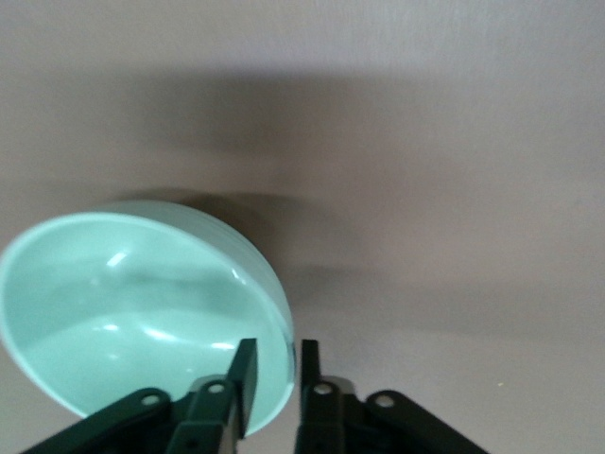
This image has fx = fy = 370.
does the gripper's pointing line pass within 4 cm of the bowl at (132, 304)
No.

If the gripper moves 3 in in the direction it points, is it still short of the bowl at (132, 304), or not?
No.

